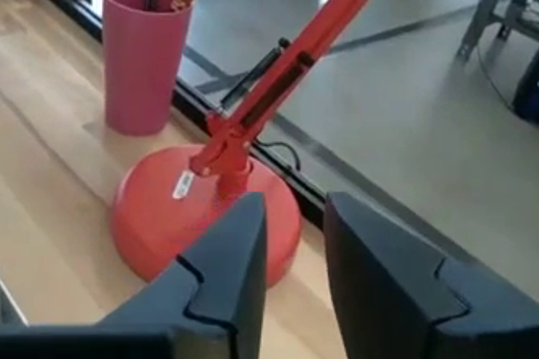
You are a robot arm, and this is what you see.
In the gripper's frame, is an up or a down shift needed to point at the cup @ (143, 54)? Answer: down
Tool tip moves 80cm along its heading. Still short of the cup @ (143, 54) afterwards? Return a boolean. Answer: false
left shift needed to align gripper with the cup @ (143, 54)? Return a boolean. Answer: true
